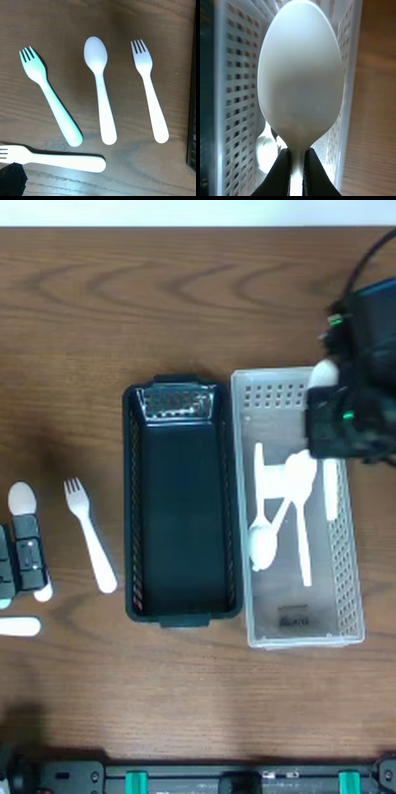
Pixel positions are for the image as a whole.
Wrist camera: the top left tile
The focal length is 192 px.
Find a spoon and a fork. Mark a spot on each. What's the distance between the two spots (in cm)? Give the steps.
Spoon: at (100, 88), depth ≈ 28.2 cm
Fork: at (59, 112), depth ≈ 27.5 cm
Gap across the image ≈ 6.9 cm
Depth gap = 28.2 - 27.5 = 0.7 cm
Total distance = sqrt(gap across the image^2 + depth gap^2) = sqrt(6.9^2 + 0.7^2) = 6.9 cm
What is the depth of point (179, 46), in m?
0.30
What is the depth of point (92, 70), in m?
0.28
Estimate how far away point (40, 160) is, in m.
0.27
